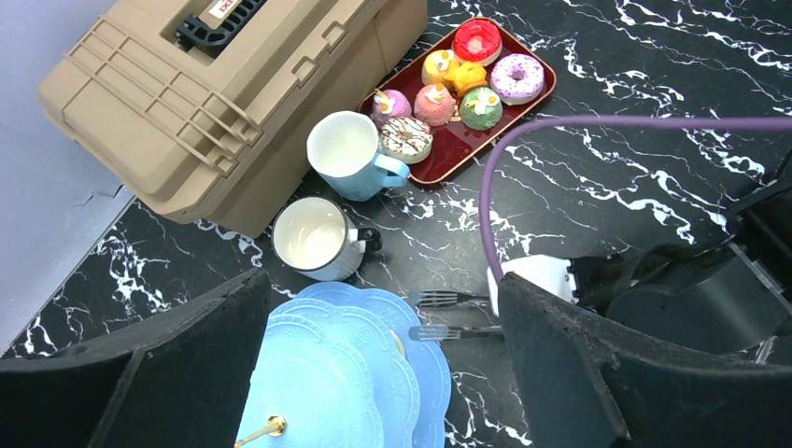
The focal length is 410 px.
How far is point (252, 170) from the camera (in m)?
0.45
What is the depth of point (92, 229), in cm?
60.3
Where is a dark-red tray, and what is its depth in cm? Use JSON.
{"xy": [460, 142], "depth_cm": 54.3}
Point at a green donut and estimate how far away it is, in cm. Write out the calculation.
Position in the image: (482, 121)
Opposite edges: (471, 90), (490, 128)
Size in pixels = sqrt((490 - 471)^2 + (128 - 90)^2) = 42 px
True size: about 5.5 cm
Distance = focal length * true size / size in pixels = 410 * 5.5 / 42 = 53.7 cm
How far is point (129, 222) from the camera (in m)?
0.60
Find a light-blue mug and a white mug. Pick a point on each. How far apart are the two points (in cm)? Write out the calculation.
Light-blue mug: pixel (347, 161), depth: about 44.9 cm
White mug: pixel (320, 245), depth: about 44.4 cm
Offset in the image plane: about 9.7 cm
Depth offset = 44.9 - 44.4 = 0.5 cm
Straight-line distance = sqrt(offset in the image plane^2 + depth offset^2) = sqrt(9.7^2 + 0.5^2) = 9.7 cm
